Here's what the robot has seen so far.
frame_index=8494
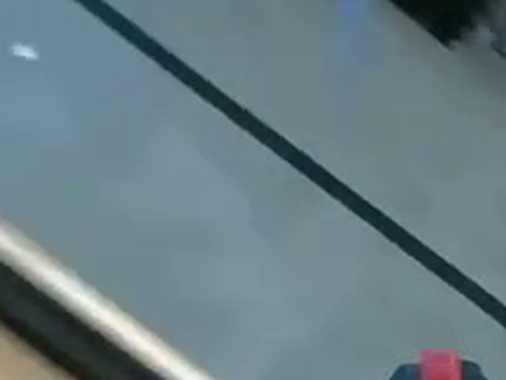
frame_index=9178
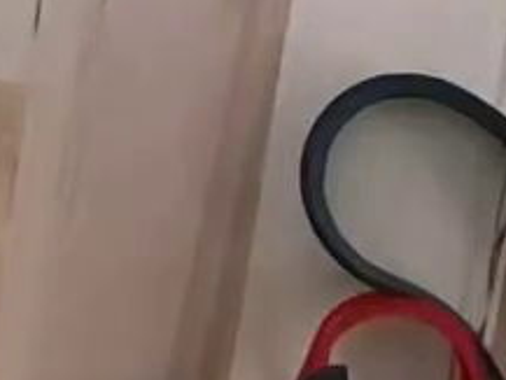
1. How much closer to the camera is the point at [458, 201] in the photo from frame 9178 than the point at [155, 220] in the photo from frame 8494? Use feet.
4.8 ft
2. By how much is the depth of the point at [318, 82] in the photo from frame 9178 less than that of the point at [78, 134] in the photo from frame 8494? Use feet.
5.1 ft
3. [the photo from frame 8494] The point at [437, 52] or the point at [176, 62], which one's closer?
The point at [176, 62]
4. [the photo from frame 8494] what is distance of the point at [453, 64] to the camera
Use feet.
8.5 ft
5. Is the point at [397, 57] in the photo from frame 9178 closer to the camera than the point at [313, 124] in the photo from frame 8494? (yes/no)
Yes
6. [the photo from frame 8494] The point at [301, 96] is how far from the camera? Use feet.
6.9 ft
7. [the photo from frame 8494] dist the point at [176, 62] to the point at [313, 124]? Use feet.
1.2 ft
